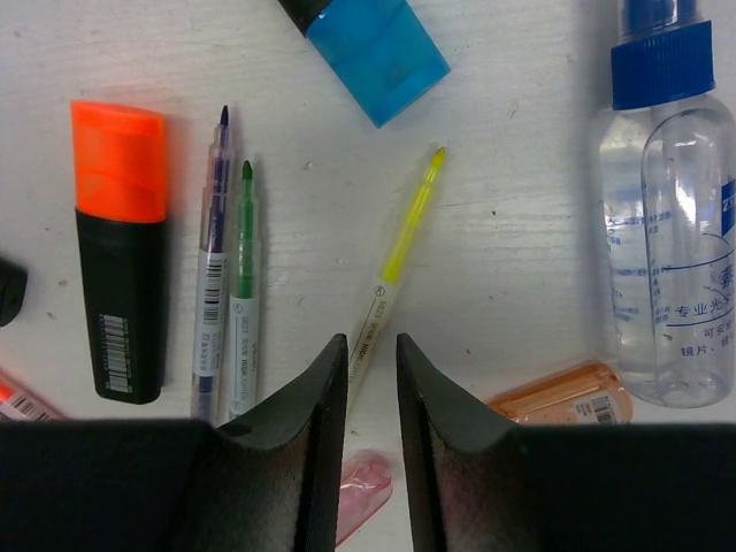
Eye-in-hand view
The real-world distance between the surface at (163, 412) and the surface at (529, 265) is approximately 0.152 metres.
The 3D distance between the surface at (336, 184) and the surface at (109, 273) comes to 0.078 metres.
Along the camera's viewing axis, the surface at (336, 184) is 0.146 metres out.
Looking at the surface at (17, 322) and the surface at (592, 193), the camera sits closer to the surface at (592, 193).
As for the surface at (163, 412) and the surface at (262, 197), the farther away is the surface at (163, 412).
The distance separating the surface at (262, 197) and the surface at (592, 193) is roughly 0.106 metres.
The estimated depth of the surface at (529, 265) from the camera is 0.153 metres.
